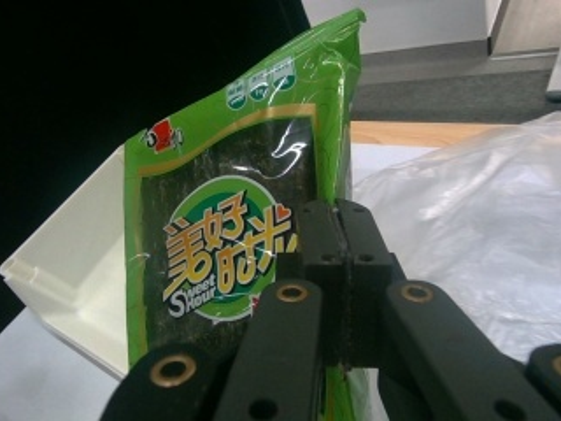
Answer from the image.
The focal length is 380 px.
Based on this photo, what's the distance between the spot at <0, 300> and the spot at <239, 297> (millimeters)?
~1190 mm
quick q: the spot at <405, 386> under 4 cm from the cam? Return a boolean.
false
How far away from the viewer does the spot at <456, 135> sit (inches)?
~15.4 in
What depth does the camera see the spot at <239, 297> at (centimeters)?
~12.8 cm
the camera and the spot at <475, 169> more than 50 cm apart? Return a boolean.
false
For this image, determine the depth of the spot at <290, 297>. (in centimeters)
~7.1 cm
